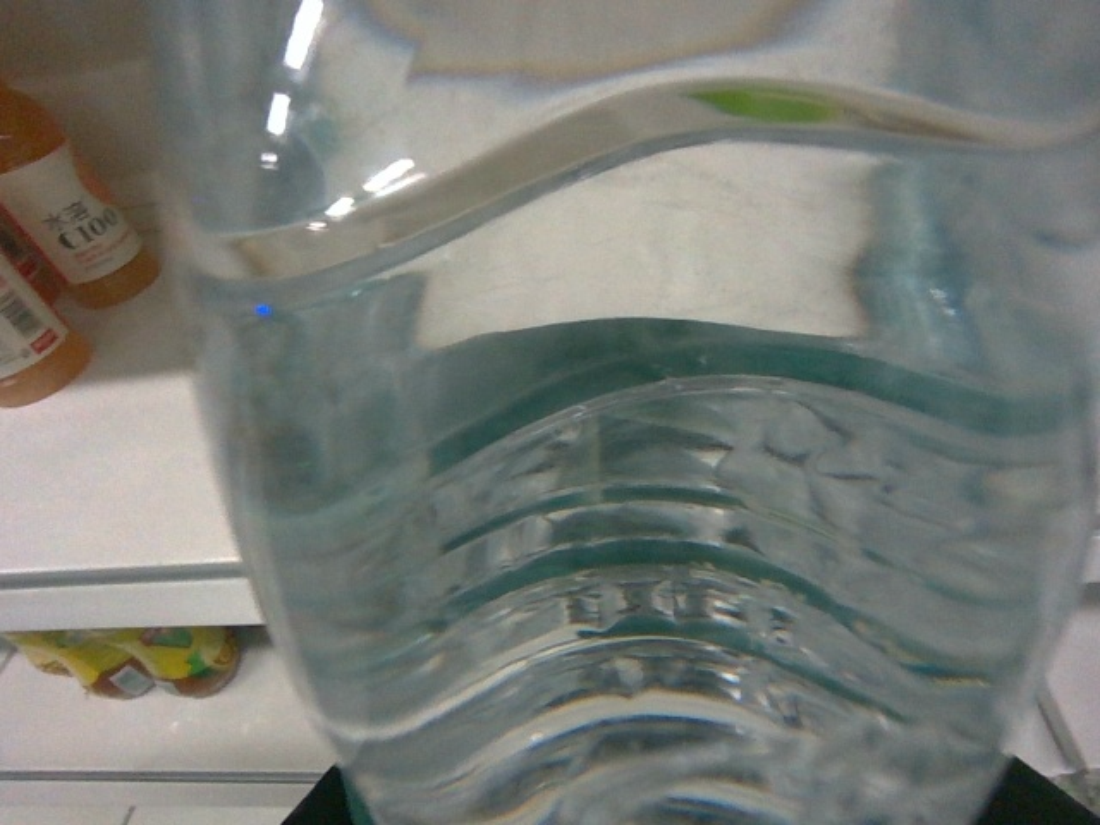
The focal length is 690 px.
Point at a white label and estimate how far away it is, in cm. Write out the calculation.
Pixel: (81, 231)
Edges: (34, 242), (95, 194)
Size in the image = sqrt((95 - 34)^2 + (242 - 194)^2) = 78 px
Real size: about 5.0 cm
Depth = focal length * real size / size in the image = 690 * 5.0 / 78 = 44.2 cm
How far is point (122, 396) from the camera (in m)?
0.43
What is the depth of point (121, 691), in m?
0.59
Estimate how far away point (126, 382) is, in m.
0.44
